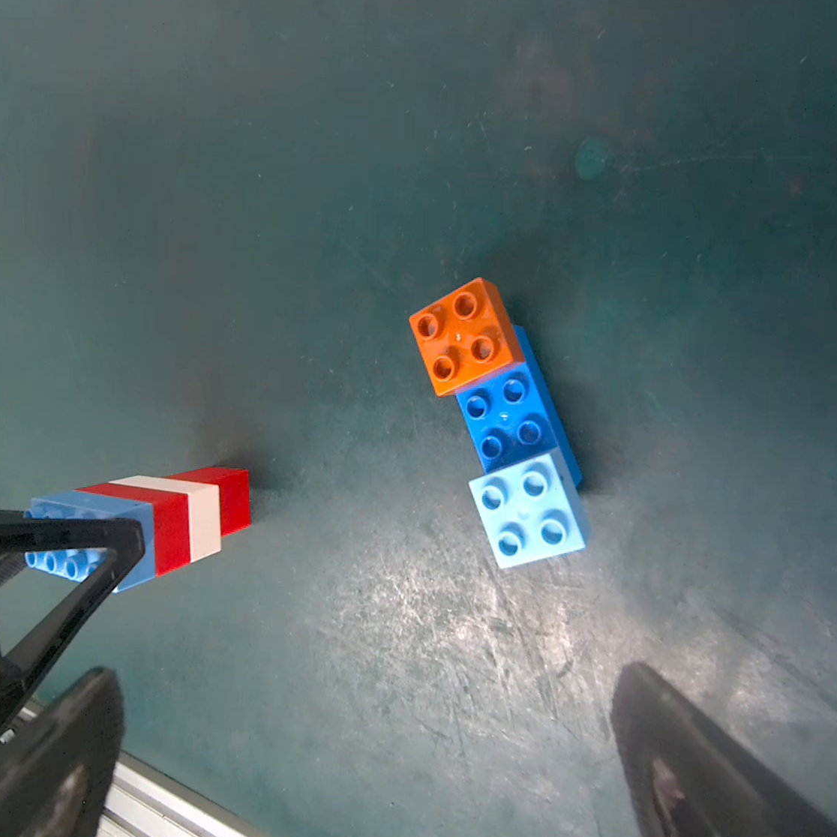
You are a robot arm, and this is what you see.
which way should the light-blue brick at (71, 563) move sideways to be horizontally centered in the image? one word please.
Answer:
right
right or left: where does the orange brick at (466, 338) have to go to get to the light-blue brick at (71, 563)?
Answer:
left
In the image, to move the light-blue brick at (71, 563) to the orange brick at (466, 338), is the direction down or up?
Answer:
up
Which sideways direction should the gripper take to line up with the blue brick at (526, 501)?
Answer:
right
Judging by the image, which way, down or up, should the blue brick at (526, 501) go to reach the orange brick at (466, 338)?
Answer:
up
